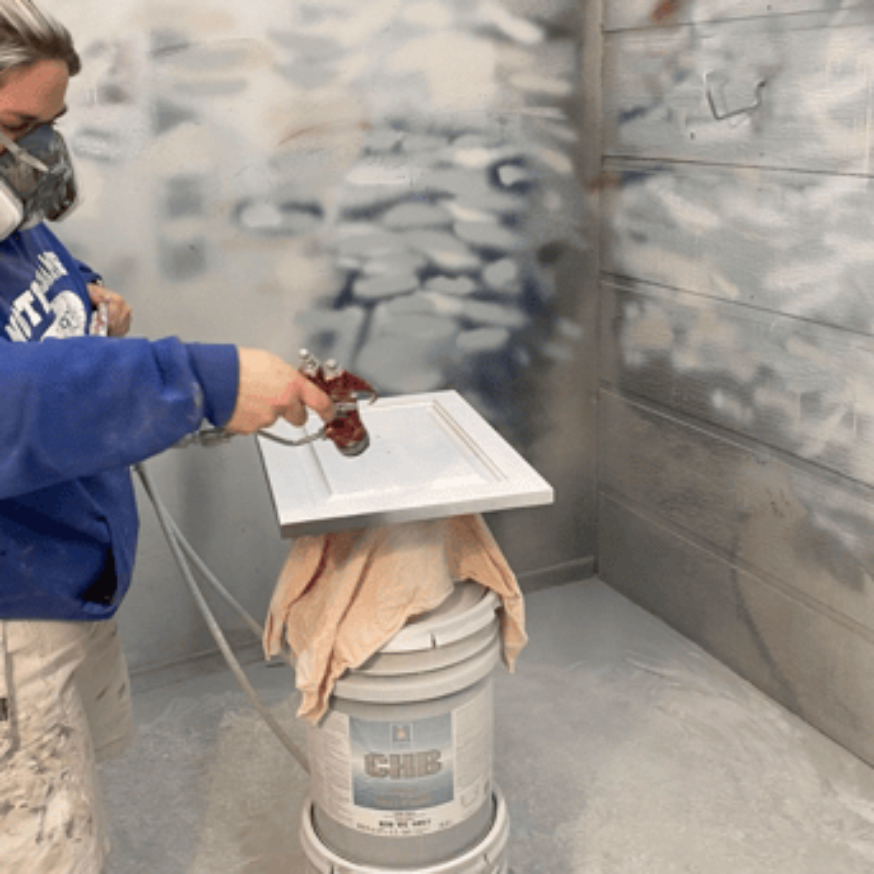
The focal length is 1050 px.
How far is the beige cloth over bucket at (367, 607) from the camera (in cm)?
140.6
